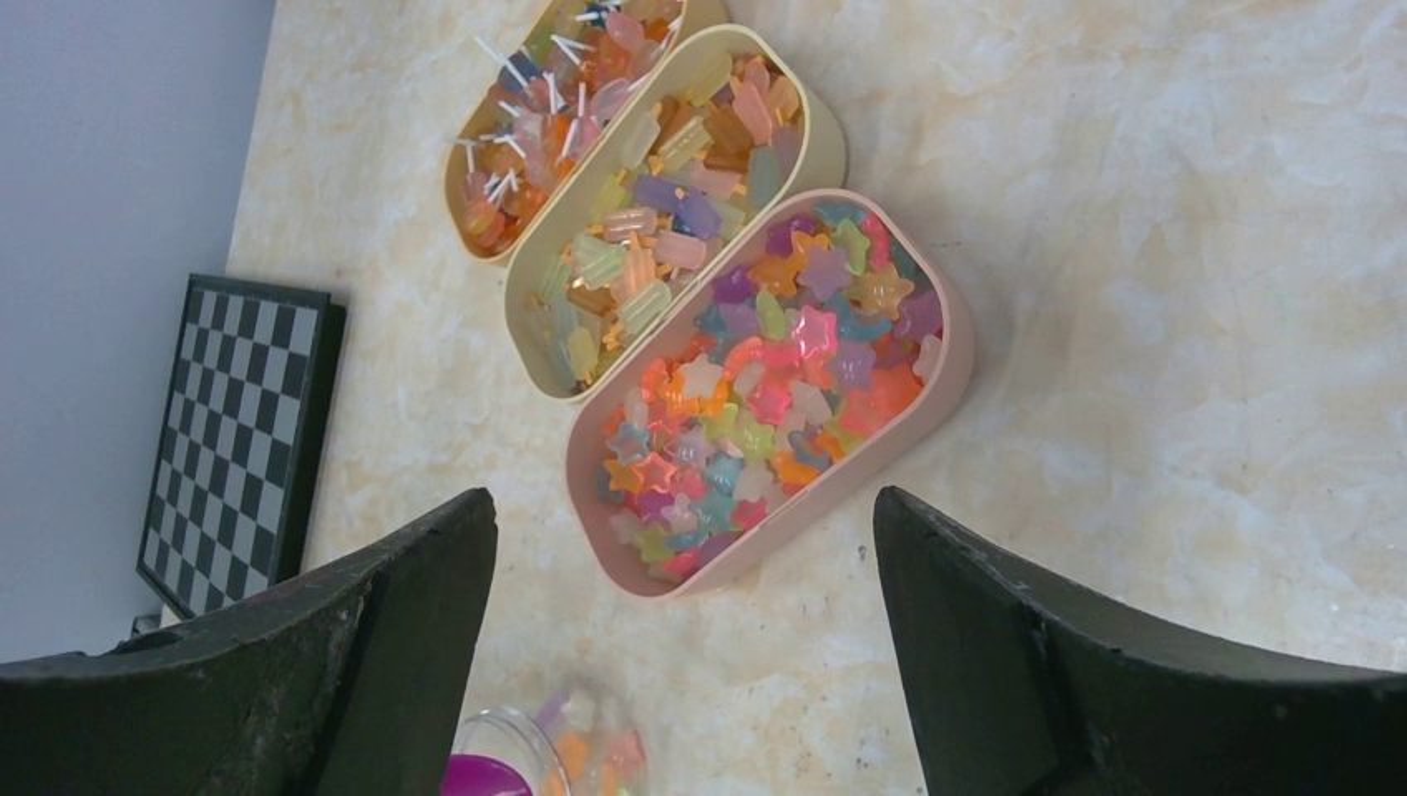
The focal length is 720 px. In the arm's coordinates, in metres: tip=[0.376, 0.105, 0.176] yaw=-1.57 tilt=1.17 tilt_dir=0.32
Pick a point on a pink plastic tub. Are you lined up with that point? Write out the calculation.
Pink plastic tub: at (788, 521)
Where the gripper would land if lowered vertically: (937, 521)
Error right in the image ≈ -0.049 m
Error up in the image ≈ 0.000 m
Image right, in the arm's axes = (cos(yaw), sin(yaw)) = (cos(-1.57), sin(-1.57)) = (0.001, -1.000)
Image up, in the arm's axes = (-sin(yaw), cos(yaw)) = (1.000, 0.001)
Move = error right × image right + error up × image up = -0.049 × (0.001, -1.000) + 0.000 × (1.000, 0.001) = (0.000, 0.049) m
New position = tip + move = (0.376, 0.105) + (0.000, 0.049) = (0.376, 0.154) m
Length of the move = √(0.000² + 0.049²) = 0.049 m
Lined up (within 0.02 m)? 0.049 ≥ 0.02, so no
